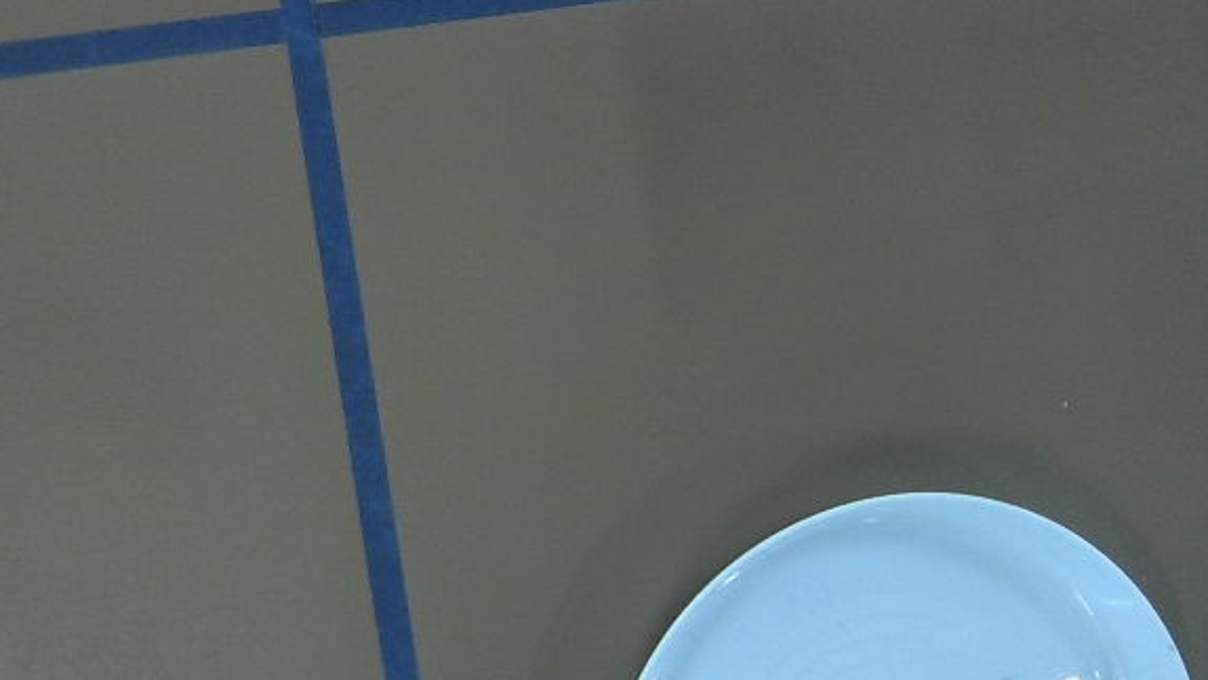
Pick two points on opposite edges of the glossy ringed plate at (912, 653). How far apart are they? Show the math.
Physical span ≈ 16.3 cm
Edges: (657, 646), (1175, 646)
Span in pixels = 1175 − 657 = 518 px
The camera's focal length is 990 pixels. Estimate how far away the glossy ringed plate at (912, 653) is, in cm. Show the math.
Depth = focal length × physical span / span in pixels = 990 × 16.3 / 518 = 31.2 cm
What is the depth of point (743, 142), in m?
0.30
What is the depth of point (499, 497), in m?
0.29
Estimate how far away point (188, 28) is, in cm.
28.2
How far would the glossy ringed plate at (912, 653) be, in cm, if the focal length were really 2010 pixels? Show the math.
Depth = focal length × physical span / span in pixels = 2010 × 16.3 / 518 = 63.2 cm
